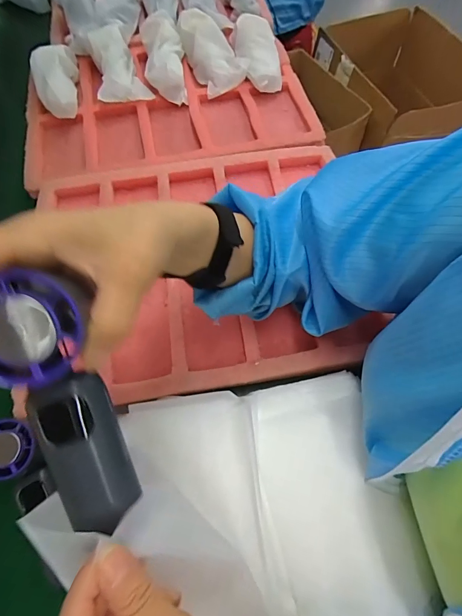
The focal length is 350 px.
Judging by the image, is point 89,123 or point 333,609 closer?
point 333,609

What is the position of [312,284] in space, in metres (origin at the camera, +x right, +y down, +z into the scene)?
(0.076, -0.022, 0.321)

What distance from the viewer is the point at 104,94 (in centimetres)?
55.7

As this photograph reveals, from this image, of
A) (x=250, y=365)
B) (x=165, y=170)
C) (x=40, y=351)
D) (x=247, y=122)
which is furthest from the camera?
(x=247, y=122)

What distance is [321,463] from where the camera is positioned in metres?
0.32

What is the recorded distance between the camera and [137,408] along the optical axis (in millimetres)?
348

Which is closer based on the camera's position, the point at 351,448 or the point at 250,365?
the point at 351,448

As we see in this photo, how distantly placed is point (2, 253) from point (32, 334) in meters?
0.04

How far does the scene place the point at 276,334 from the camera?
404 mm

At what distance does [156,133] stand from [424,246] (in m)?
0.48

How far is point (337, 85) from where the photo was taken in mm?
1056

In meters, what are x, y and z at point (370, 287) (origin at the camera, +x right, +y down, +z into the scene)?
(0.117, -0.017, 0.289)

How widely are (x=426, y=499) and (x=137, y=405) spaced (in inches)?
10.28

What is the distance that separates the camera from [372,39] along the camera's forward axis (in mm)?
1244

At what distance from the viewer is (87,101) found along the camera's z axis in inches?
23.02

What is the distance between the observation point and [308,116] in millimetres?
577

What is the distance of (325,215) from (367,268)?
0.188ft

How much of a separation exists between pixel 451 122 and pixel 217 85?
753 millimetres

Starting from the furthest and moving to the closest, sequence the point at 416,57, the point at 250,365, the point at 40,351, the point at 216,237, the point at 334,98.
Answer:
the point at 416,57 > the point at 334,98 > the point at 250,365 > the point at 216,237 > the point at 40,351

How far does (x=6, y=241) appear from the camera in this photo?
167 millimetres

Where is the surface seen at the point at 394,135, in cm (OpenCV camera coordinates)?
(47.7, -50.1, 100.7)

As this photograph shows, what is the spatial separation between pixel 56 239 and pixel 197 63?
588 mm
